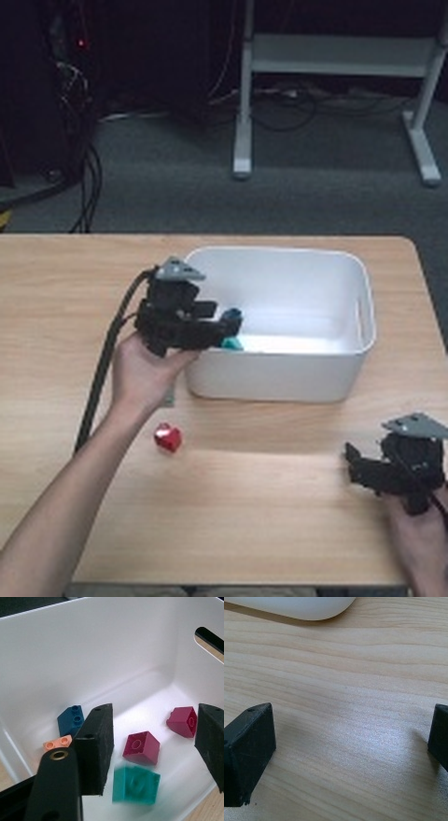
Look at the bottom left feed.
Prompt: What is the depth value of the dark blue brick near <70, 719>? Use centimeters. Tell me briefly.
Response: Looking through the camera, the dark blue brick near <70, 719> is about 23.9 centimeters away.

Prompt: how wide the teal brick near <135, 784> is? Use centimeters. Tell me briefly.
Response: The teal brick near <135, 784> is approximately 5.1 centimeters in width.

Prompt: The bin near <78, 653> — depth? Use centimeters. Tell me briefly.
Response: From the viewpoint of this photo, the bin near <78, 653> is 22.1 centimeters away.

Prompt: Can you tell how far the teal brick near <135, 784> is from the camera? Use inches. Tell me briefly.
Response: The distance from the camera to the teal brick near <135, 784> is 8.4 inches.

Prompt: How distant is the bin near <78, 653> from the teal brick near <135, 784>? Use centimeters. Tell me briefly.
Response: distance from the teal brick near <135, 784> to the bin near <78, 653> is roughly 15.4 centimeters

